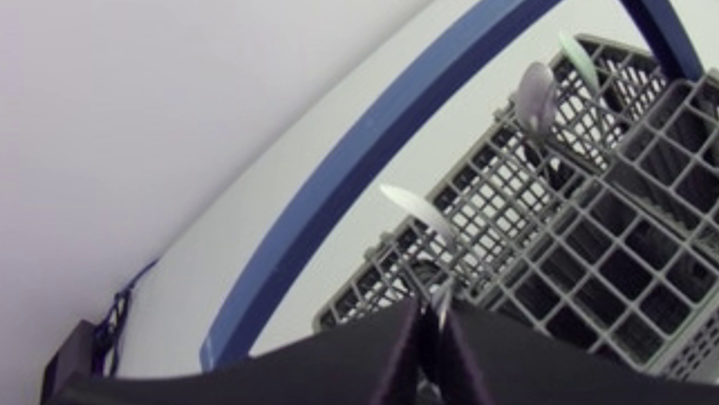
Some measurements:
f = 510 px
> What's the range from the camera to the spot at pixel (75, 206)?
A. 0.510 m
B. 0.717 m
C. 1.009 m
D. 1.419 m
B. 0.717 m
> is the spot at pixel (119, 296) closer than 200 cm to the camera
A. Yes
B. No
A. Yes
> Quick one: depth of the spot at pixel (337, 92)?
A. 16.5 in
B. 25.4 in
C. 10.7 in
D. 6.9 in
B. 25.4 in
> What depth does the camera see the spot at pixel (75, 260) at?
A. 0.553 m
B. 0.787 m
B. 0.787 m
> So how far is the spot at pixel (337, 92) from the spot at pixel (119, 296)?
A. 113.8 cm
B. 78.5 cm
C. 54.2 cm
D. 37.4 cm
C. 54.2 cm
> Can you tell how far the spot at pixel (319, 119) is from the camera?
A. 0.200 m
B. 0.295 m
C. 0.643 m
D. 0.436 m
C. 0.643 m
